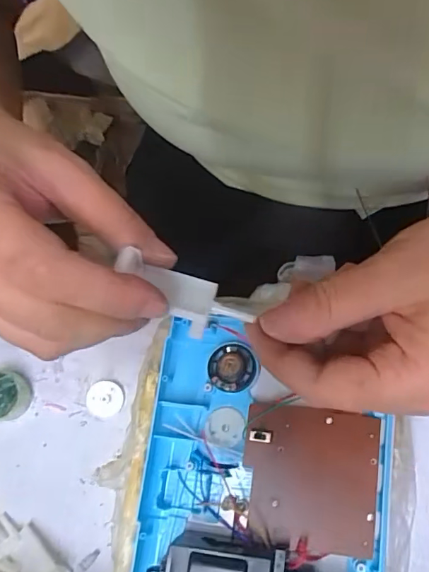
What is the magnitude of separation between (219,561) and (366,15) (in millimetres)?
251

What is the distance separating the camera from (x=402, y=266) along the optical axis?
17.5 centimetres

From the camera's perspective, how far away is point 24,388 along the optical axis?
32.5cm

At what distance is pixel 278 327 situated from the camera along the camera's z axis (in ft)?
0.598

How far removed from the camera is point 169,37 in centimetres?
22.7

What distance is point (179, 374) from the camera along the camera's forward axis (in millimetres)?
277

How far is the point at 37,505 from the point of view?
0.979 ft

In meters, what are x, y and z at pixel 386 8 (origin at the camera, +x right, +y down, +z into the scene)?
(0.071, -0.114, 0.198)

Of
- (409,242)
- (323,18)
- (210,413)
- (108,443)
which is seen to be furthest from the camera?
(108,443)

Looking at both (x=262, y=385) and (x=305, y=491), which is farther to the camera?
(x=262, y=385)

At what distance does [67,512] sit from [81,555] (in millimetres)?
27

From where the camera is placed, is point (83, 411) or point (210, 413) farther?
point (83, 411)

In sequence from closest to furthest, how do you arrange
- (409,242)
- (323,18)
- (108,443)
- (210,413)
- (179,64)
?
(409,242)
(323,18)
(179,64)
(210,413)
(108,443)

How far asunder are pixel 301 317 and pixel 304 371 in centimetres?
2.2

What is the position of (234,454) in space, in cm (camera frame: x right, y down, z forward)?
(1.2, 9.7, 25.9)

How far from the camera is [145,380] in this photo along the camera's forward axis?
27.3cm

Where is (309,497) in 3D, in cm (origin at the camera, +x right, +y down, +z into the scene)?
(5.2, 11.5, 23.9)

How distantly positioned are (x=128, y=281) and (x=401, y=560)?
0.203 m

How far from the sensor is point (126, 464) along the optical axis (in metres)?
0.262

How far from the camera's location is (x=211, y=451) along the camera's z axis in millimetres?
261

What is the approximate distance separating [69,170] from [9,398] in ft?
0.595

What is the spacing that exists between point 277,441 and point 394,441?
64mm

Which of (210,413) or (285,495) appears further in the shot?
(210,413)
